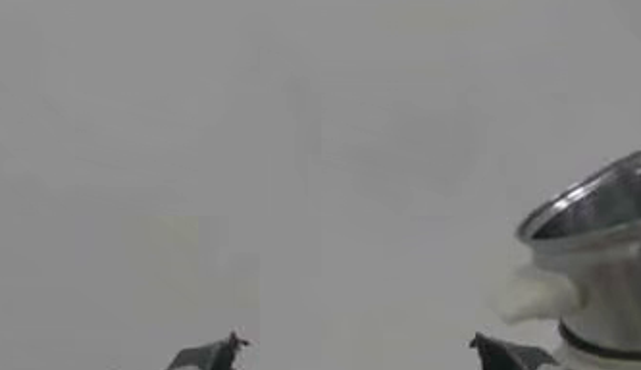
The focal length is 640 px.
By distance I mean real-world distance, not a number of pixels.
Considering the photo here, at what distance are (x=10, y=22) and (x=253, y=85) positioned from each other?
268mm

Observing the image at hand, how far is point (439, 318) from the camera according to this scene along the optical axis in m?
0.70

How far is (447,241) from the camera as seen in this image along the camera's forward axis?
0.69 metres

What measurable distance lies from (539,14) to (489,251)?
266 millimetres

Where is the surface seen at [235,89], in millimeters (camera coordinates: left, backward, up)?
(91, -683, 102)

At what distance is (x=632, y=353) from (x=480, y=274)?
0.36 meters

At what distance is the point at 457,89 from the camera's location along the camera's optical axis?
691 mm

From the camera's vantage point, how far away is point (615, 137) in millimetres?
702

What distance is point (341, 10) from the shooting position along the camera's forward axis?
0.68 meters

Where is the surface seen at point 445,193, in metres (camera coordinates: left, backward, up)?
(-0.136, -0.691, -0.010)

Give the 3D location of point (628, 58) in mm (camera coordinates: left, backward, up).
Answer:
(-342, -701, 140)

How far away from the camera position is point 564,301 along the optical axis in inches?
14.03

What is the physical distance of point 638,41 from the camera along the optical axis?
0.70m

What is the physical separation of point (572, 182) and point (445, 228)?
0.15 meters

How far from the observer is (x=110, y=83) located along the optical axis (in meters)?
0.68

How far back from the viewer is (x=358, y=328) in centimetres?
69.7

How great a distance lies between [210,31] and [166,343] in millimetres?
342

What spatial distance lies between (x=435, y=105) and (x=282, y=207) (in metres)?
0.20
